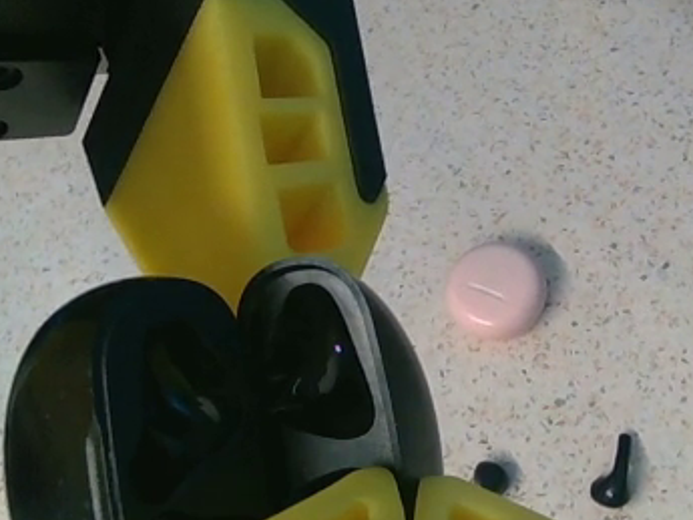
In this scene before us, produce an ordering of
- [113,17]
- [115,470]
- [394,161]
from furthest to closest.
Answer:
[394,161] > [113,17] > [115,470]

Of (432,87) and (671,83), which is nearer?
(671,83)

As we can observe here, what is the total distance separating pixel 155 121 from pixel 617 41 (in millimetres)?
374

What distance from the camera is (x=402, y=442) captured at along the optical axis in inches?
3.51

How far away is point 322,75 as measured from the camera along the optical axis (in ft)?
0.39

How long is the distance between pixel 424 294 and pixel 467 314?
0.04 m

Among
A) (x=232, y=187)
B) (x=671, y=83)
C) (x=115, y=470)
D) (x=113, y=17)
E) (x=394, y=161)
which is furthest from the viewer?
(x=394, y=161)

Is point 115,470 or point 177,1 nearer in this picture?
point 115,470

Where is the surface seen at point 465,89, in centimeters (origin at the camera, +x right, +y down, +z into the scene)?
(7.0, -10.1, 45.9)

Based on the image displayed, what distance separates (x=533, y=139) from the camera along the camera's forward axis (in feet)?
1.40

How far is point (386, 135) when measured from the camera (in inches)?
18.28

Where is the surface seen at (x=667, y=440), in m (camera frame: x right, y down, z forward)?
(0.140, 0.079, 0.336)

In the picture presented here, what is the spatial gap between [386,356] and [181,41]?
59 millimetres

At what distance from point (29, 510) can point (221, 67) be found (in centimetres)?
6.1

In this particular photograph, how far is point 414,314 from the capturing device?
40.6cm

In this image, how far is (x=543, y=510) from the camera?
1.124ft

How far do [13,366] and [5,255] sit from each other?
84 millimetres

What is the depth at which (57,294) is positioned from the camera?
50.1cm

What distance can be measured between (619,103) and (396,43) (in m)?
0.15

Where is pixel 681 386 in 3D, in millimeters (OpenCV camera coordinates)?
(150, 56, 343)

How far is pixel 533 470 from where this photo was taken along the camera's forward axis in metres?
0.35

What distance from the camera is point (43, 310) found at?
1.641ft

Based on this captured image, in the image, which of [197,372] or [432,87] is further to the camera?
[432,87]
